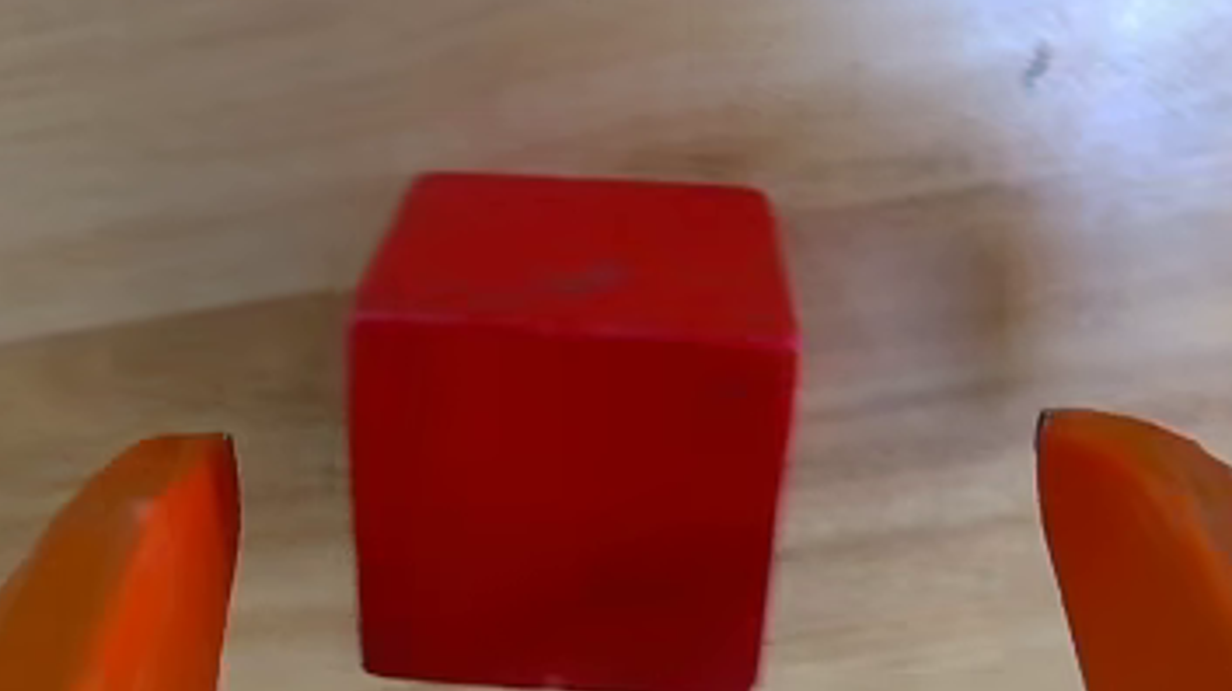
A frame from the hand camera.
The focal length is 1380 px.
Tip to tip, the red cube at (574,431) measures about 5.4 cm.
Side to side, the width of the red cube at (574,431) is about 3.8 cm.
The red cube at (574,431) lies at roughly 12.0 cm from the camera.
